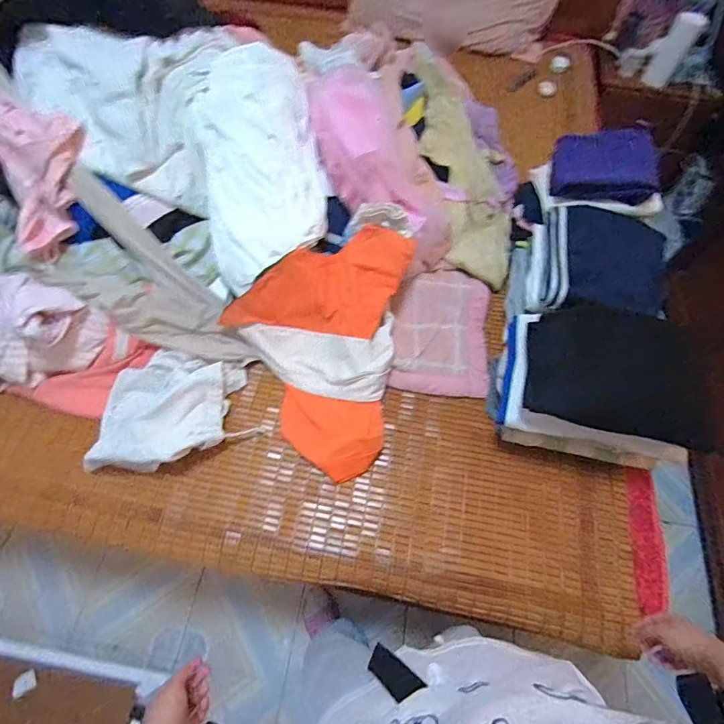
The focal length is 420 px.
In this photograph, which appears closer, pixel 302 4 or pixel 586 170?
pixel 586 170

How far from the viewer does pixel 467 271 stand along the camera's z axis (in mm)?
1068

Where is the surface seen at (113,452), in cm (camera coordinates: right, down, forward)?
(-48.7, 17.8, 83.3)

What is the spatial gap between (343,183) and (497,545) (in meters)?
0.847

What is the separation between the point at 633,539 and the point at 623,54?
1786 millimetres

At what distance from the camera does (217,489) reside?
864mm

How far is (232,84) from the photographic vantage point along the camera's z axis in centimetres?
88.3

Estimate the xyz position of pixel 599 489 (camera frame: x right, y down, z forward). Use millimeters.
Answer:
(491, 264, 877)

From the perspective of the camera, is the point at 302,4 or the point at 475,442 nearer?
the point at 475,442

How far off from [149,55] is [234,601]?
137.9cm

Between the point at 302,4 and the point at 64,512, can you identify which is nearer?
the point at 64,512

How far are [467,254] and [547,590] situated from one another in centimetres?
78.8

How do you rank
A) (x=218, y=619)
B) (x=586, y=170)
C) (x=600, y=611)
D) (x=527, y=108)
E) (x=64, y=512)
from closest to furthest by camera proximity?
1. (x=600, y=611)
2. (x=64, y=512)
3. (x=586, y=170)
4. (x=218, y=619)
5. (x=527, y=108)

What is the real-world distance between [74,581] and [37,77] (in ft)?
4.217

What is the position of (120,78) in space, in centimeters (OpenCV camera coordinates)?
(-50.2, -58.9, 88.3)

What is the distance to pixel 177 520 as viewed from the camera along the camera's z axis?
0.836 meters

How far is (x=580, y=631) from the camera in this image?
76.9 centimetres

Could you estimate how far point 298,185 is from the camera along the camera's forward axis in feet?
3.047

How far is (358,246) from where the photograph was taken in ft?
3.064

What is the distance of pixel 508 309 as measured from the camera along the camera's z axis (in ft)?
3.369

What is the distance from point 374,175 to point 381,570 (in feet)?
2.718

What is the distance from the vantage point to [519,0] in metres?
1.502

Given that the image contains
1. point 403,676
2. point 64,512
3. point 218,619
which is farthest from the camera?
point 218,619
